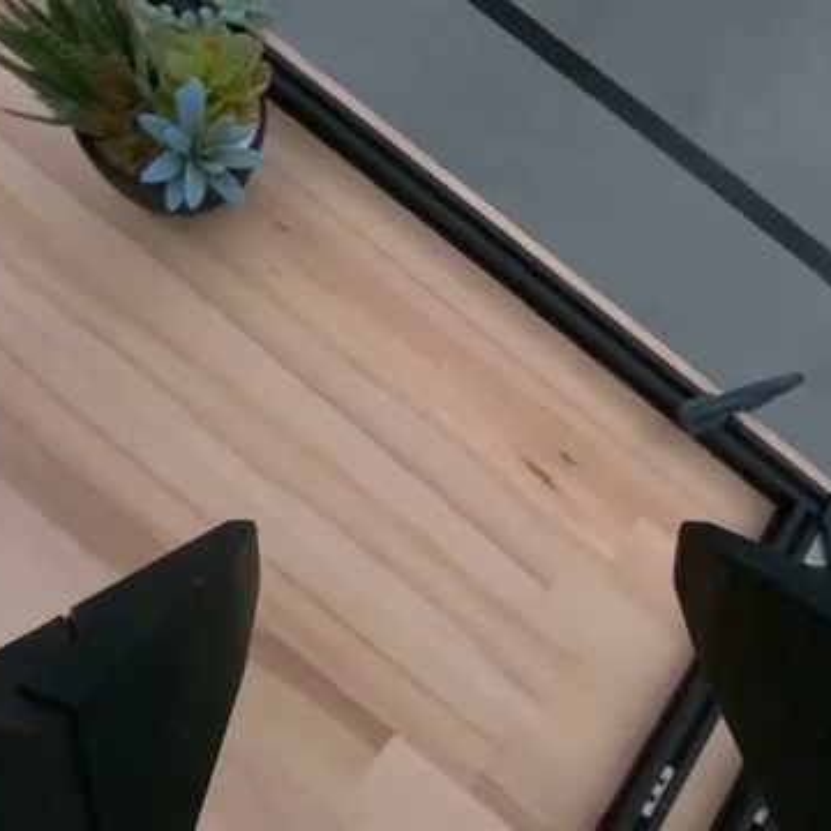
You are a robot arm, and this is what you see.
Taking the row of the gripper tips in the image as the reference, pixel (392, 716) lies below it.
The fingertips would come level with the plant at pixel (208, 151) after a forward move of 0.299 m.
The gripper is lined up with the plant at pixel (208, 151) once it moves 0.108 m left and 0.052 m up.
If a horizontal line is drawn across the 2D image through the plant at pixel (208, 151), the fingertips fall below it.
